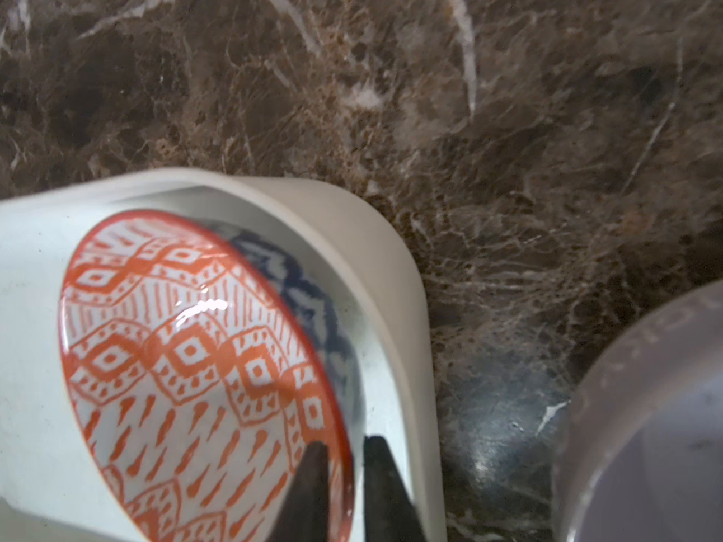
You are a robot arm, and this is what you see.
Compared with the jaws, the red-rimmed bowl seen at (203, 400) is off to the left.
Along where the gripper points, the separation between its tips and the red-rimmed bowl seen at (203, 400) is 4.4 cm.
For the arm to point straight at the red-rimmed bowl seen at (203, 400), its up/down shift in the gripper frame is 2.9 cm down.
